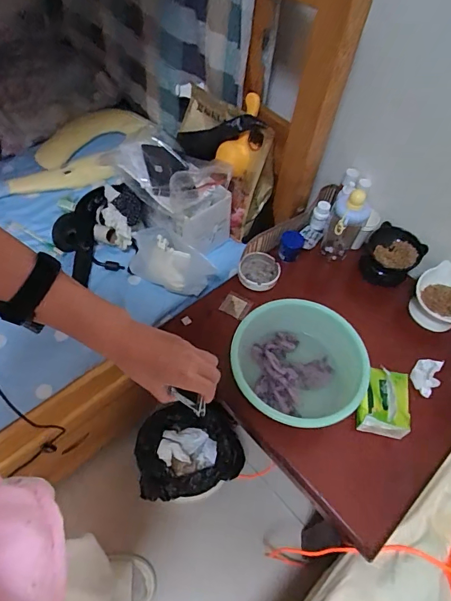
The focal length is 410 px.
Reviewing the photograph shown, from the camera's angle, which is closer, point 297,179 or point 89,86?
point 297,179

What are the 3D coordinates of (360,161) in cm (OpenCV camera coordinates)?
(31.5, -32.5, 94.9)

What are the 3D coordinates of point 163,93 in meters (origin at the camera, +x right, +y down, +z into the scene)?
(-0.166, -0.558, 1.097)

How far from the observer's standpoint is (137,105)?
1276mm

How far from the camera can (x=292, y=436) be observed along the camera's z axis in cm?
79.8

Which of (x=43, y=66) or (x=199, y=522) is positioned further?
(x=43, y=66)

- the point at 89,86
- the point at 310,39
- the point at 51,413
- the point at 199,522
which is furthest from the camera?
the point at 89,86

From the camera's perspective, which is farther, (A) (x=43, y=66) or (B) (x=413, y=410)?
(A) (x=43, y=66)

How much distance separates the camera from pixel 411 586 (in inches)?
27.60

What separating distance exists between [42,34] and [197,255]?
40.98 inches

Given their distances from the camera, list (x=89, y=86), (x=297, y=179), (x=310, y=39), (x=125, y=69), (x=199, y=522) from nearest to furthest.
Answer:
(x=310, y=39), (x=297, y=179), (x=199, y=522), (x=125, y=69), (x=89, y=86)

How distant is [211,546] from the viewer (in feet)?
3.55

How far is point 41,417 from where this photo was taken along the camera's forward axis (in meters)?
0.85

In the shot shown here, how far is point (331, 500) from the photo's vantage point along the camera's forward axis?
741 millimetres

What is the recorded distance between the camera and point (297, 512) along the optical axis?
1.09m

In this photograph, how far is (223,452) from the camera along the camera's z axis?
96.1 centimetres

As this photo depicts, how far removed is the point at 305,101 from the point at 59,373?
78.9cm

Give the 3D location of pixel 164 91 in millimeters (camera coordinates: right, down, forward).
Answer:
(-162, -557, 1087)

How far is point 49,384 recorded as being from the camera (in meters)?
0.85

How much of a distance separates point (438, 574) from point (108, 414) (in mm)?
772

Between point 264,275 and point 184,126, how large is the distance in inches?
19.31

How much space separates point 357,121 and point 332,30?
237 mm

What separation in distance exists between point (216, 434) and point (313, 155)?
0.70 meters
